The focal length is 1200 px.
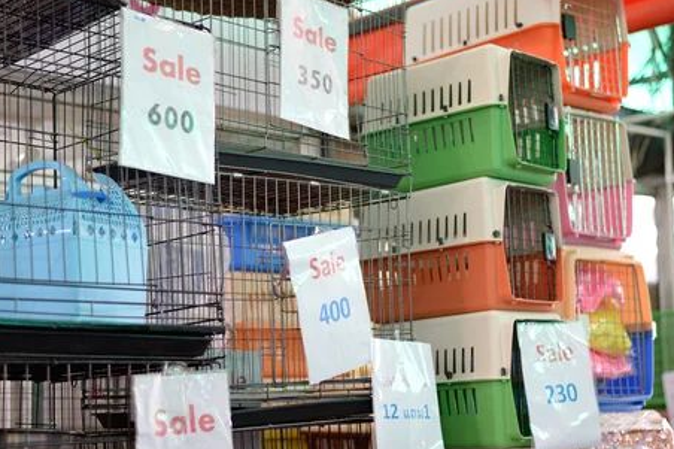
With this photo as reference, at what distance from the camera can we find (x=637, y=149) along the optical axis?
7675 mm

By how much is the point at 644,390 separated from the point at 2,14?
7.62ft

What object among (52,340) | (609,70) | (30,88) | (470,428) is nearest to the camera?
(52,340)

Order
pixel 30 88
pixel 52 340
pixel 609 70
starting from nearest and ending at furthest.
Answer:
pixel 52 340 → pixel 30 88 → pixel 609 70

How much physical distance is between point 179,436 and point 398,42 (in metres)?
2.31

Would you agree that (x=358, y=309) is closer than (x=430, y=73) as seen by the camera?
Yes

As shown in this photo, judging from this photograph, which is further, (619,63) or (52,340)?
(619,63)

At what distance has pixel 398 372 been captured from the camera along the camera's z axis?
2.83 meters

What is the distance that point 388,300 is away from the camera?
3.22m

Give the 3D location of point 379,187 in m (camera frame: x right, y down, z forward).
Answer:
(0.11, -0.09, 2.98)

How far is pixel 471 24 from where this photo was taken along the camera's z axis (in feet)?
12.0

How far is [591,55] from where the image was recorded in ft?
11.8

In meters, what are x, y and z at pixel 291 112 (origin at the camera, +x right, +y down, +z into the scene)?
(-0.10, -0.25, 2.64)

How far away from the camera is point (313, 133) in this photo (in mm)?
2945

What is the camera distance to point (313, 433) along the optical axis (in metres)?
3.27

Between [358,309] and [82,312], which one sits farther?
[358,309]

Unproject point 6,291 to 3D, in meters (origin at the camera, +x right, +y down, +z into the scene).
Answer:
(-0.60, 0.12, 2.15)

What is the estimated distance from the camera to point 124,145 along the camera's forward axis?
2.16 m

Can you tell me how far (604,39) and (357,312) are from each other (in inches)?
57.0

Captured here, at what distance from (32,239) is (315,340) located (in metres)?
0.71

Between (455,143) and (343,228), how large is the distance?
24.8 inches

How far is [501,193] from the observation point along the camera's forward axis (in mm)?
3129

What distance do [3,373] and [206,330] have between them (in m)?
0.38
